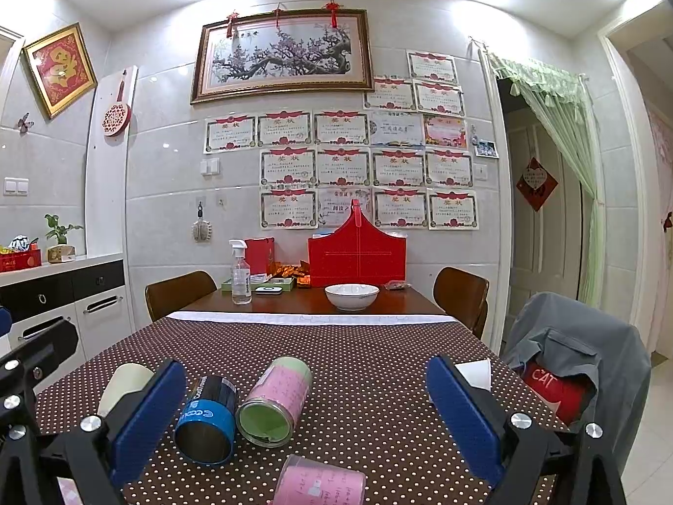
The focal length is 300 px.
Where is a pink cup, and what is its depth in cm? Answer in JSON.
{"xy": [313, 493], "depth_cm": 18.9}
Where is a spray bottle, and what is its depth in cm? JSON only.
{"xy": [240, 272], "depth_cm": 100.5}
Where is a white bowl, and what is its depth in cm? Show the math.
Position in the image: (352, 296)
Edge pixels: (327, 297), (376, 297)
Apparent size = 376 − 327 = 49 px
True size ≈ 14.6 cm
Distance from the camera = focal length × true size / apparent size = 300 × 14.6 / 49 = 89.4 cm
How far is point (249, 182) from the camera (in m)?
1.440
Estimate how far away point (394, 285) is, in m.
1.192
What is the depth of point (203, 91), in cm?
137.4
